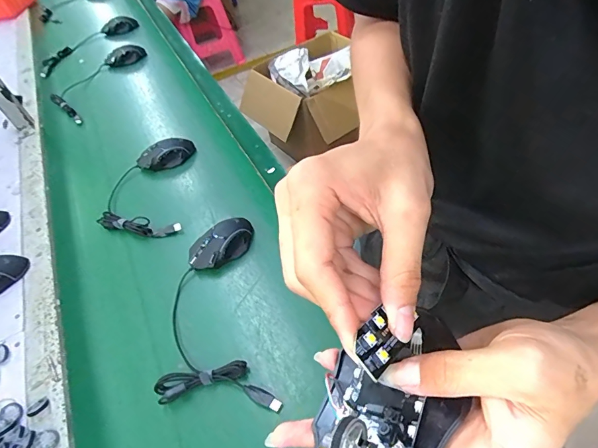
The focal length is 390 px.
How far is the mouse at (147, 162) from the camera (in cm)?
78.0
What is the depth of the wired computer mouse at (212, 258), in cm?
57.7
